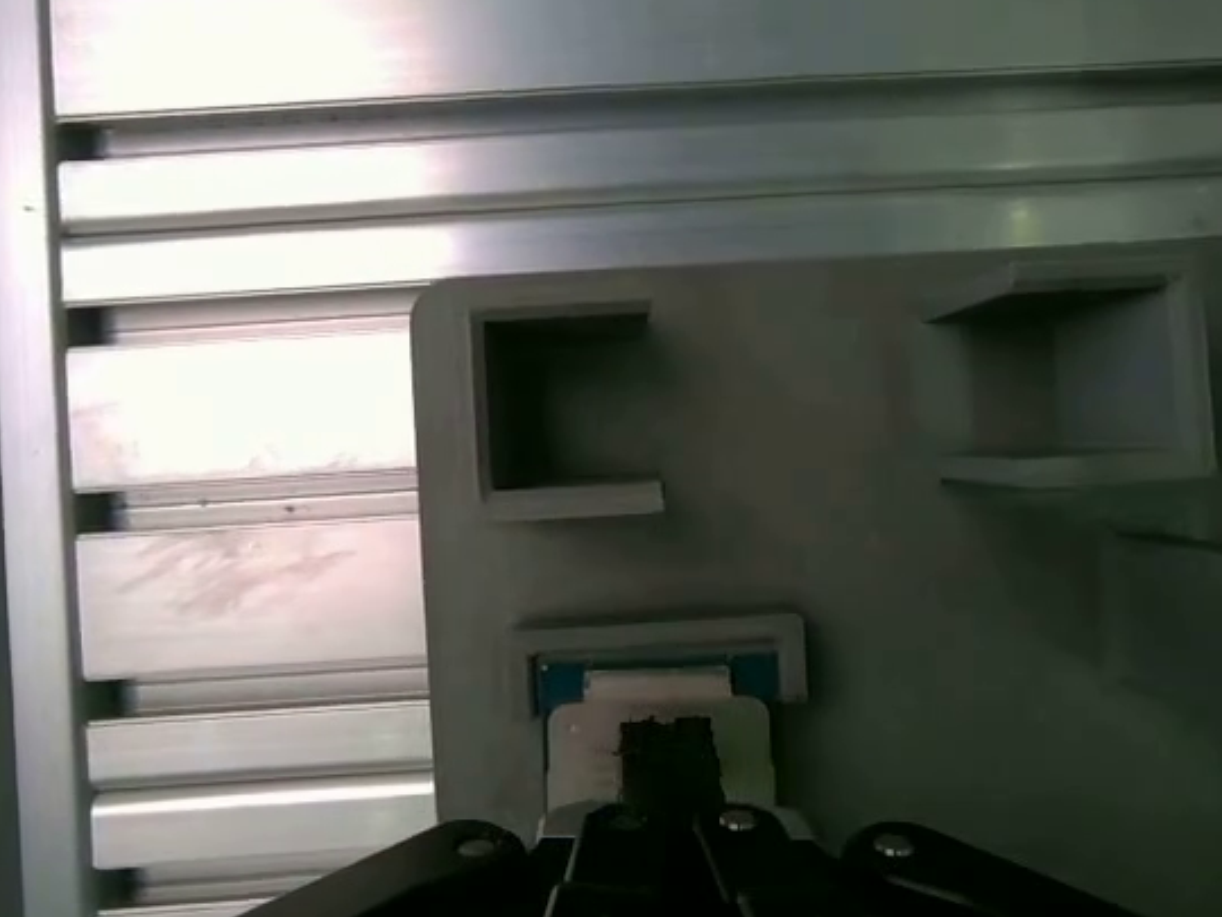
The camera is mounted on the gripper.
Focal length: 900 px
narrower than 2 centimeters, the grey plastic holder block at pixel (1066, 379)? -> no
What's the camera depth reading for the grey plastic holder block at pixel (1066, 379)? A rough figure will do. -> ~18 centimeters
